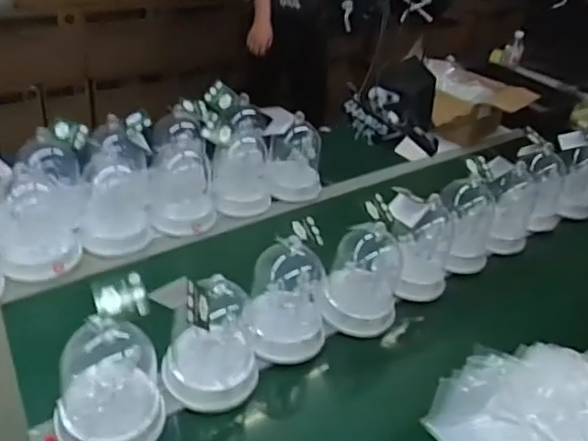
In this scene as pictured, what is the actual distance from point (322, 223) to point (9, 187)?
2.277 ft

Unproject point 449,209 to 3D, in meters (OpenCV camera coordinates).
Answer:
(0.347, -0.025, 1.309)

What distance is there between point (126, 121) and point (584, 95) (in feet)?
6.608

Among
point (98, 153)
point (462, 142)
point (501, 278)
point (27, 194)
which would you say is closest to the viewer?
point (27, 194)

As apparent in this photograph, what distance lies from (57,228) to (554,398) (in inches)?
36.61

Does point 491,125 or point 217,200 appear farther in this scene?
point 491,125

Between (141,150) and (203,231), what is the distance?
23.7cm

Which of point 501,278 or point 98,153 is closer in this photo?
point 98,153

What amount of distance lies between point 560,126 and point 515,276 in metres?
0.818

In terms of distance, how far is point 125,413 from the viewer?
0.825 m

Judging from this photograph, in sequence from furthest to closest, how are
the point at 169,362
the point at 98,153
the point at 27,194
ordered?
the point at 98,153, the point at 27,194, the point at 169,362

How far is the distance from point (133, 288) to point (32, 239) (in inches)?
16.11

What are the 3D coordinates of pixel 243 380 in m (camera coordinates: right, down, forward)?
(-0.081, 0.256, 0.938)

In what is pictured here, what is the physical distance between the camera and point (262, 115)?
59.59 inches

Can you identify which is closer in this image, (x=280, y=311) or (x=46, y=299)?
(x=280, y=311)

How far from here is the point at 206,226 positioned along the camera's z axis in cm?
137.7

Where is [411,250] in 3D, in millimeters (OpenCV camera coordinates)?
(242, 61, 1208)

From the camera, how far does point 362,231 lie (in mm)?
1082

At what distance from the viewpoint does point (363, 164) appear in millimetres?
1843

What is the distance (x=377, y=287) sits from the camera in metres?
1.123

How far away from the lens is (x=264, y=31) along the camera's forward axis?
7.963 feet

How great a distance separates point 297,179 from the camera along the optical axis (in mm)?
1525

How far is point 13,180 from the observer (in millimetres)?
1093
